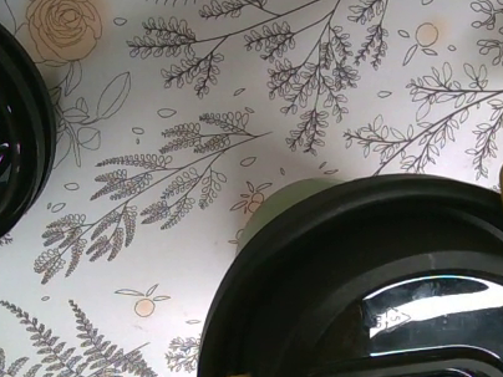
- how far away is pixel 182,300 from the camera in this shot
Tell me briefly.
- Depth: 205 millimetres.
- How far off is pixel 162,66 from whoever took this picture? Tell me briefly.
- Somewhere near 191 millimetres.
- Compute the depth of pixel 91,0 in camera coordinates. Tell me briefly.
- Roughly 186 millimetres from the viewpoint.
- the depth at pixel 487,115? Tell me briefly.
- 202 millimetres, roughly.
- Quick one: depth of pixel 379,292? Tell me briefly.
- Depth: 84 millimetres.
- Along the camera's viewing axis, how much farther is pixel 472,143 than pixel 317,342? Tell me briefly.
- Roughly 120 millimetres farther from the camera.
- How far does pixel 487,115 sit from pixel 162,66? Tell me briefly.
- Just about 134 millimetres.
